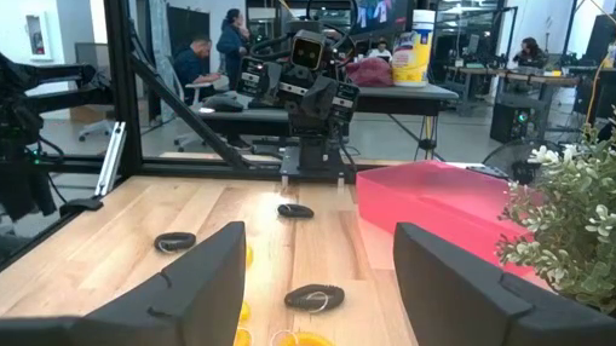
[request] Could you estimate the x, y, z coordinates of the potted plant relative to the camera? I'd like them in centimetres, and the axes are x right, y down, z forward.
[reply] [19.5, 2.5, 24.5]
